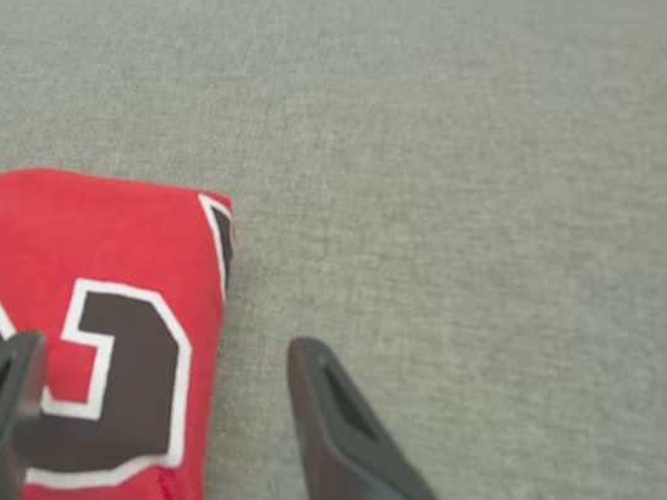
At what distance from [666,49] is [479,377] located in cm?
16.1

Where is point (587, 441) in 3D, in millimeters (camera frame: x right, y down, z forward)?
(49, 39, 134)

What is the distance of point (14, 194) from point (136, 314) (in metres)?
0.04

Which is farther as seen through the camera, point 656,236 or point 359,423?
point 656,236

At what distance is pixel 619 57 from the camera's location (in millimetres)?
240

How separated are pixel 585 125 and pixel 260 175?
9.8 centimetres

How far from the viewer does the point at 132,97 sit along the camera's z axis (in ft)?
0.69

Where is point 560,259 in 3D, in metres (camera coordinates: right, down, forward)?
(0.053, 0.003, 0.168)

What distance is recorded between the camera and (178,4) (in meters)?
0.27

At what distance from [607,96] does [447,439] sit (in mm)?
137

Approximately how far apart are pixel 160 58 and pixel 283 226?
10.5cm

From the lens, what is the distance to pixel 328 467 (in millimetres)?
83

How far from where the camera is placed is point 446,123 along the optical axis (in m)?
0.21

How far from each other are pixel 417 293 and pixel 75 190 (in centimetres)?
8.5

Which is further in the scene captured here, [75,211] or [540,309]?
[540,309]

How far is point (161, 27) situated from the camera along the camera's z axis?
253 mm

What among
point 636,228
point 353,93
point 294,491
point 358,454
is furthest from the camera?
point 353,93

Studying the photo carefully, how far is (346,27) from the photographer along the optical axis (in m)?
0.25

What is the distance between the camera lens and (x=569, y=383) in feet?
0.47

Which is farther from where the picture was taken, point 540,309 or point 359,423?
point 540,309

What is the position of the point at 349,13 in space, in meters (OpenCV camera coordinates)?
(0.004, -0.094, 0.263)

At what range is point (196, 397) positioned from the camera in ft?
0.36

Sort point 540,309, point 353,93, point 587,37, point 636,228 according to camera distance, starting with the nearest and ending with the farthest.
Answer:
point 540,309 → point 636,228 → point 353,93 → point 587,37
